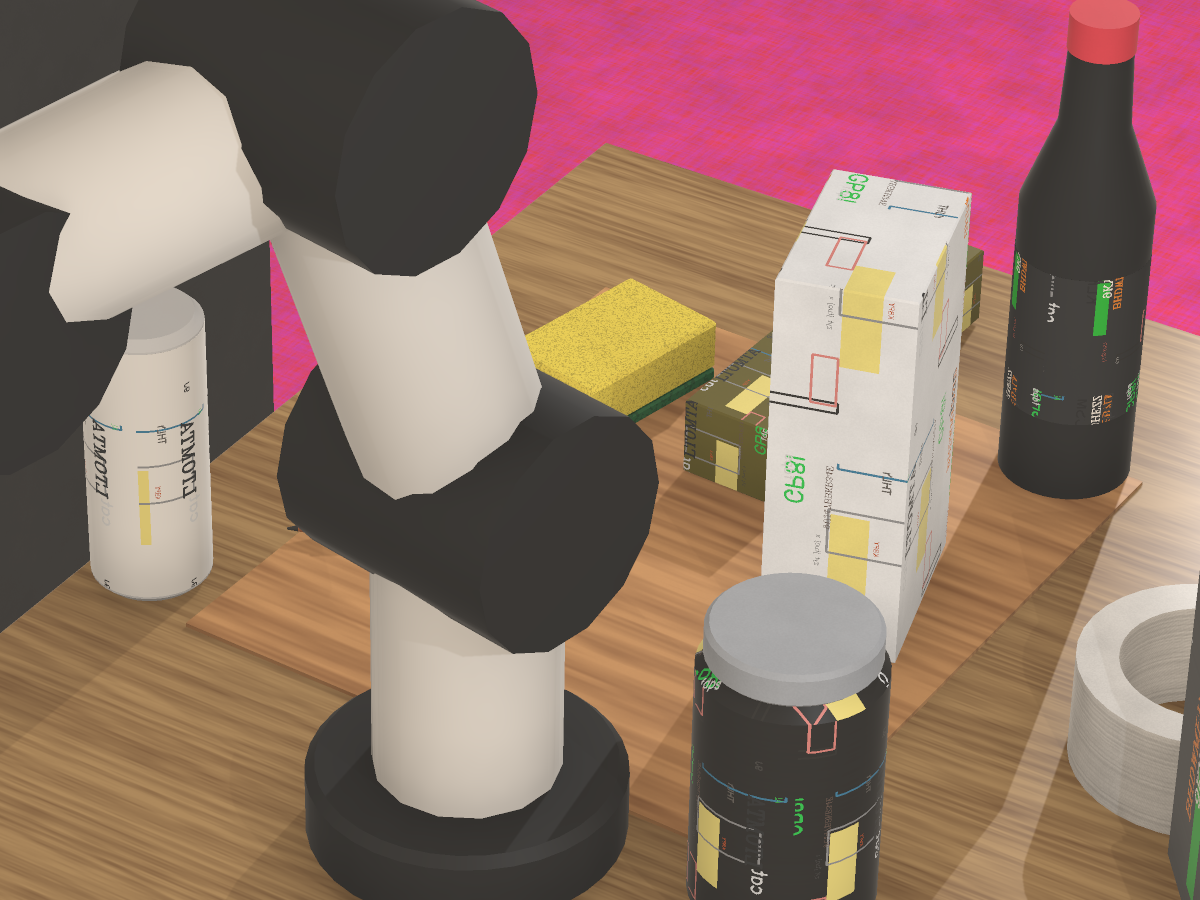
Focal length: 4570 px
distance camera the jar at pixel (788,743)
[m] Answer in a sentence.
It's roughly 1.72m from the lens.
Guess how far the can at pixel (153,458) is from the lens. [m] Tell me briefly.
About 1.92m.
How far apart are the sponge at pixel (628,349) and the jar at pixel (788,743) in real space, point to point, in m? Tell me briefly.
Best guess: 0.40m.
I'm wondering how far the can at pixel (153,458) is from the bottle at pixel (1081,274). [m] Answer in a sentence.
I'd say 0.41m.
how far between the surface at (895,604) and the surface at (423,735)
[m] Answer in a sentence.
I get 0.25m.
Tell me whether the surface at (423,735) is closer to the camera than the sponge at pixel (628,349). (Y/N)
Y
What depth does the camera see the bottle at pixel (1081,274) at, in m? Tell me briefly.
Estimated at 1.98m.
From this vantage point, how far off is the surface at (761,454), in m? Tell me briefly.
Depth: 2.02m.
